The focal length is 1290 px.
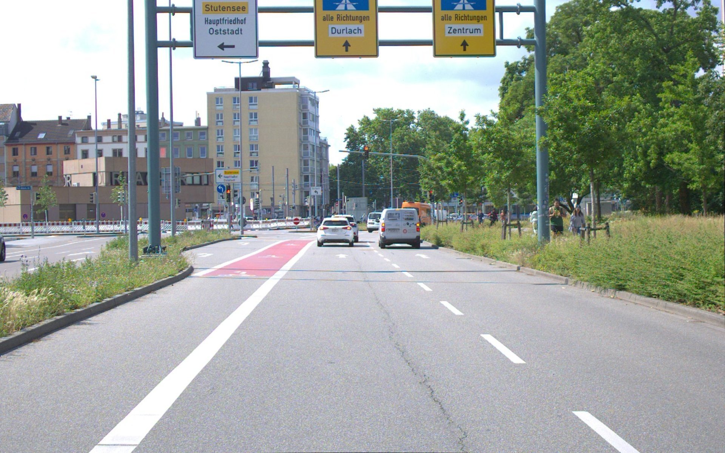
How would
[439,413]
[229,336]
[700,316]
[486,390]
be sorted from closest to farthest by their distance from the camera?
[439,413]
[486,390]
[229,336]
[700,316]

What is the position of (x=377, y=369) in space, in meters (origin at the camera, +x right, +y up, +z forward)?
(0.17, -1.38, 12.20)

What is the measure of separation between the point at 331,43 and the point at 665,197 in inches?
1820

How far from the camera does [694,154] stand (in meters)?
58.3

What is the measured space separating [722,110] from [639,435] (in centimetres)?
4352

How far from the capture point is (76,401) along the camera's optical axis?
393 inches

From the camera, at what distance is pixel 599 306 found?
20.5 meters

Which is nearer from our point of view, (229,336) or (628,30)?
(229,336)

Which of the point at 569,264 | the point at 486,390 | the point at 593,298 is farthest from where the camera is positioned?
the point at 569,264

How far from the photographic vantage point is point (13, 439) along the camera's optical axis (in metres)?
8.31

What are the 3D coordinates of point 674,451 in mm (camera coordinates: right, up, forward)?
(1977, -1435, 8132)

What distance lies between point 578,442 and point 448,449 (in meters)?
0.93

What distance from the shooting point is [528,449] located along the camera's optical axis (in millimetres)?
8165

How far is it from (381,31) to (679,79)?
35.9m

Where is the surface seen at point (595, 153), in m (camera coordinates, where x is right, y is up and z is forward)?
(5.20, 1.50, 28.61)

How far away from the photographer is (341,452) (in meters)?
7.90

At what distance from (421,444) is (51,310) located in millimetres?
8455

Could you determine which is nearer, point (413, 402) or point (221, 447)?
point (221, 447)

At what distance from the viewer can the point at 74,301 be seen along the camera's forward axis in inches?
654

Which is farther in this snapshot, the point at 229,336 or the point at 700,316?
the point at 700,316

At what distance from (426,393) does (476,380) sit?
3.14 feet

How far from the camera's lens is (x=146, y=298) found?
21.4 metres

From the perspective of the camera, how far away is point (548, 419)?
9313 mm
